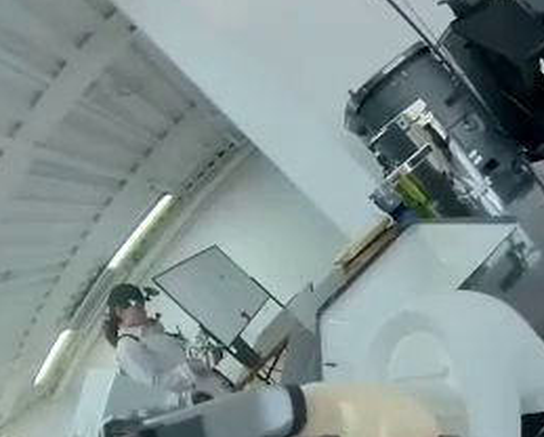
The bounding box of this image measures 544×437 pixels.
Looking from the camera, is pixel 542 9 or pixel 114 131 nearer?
pixel 542 9

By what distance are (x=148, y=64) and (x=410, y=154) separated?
2.904 meters

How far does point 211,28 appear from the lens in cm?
158.3

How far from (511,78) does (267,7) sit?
1.417 m

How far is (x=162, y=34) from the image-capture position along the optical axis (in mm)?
1578

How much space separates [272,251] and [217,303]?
2081 mm

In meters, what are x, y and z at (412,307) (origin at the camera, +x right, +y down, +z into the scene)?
(0.066, 0.042, 0.135)

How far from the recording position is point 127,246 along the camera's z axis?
4.356 meters

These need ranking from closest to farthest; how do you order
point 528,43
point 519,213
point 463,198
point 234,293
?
point 519,213 < point 463,198 < point 528,43 < point 234,293

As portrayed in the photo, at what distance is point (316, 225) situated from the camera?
5.166 meters

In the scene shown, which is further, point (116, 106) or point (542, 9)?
point (116, 106)

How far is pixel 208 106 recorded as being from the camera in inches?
144.09

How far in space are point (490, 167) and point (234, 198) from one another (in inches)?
168.47

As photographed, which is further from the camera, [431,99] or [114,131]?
[114,131]

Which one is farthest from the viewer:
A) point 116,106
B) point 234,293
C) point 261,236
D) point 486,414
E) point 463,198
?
point 261,236

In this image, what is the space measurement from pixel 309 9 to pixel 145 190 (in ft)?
10.637

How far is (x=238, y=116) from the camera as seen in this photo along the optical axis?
5.143 ft

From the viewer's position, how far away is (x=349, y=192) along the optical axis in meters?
1.485

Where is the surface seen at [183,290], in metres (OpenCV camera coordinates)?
(-0.848, 0.655, 3.044)

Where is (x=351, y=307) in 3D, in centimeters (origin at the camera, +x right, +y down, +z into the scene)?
(14.9, 17.1, 58.0)

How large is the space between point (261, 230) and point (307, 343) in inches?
182.62

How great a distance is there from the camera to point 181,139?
13.647 feet

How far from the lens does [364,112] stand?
1585 mm
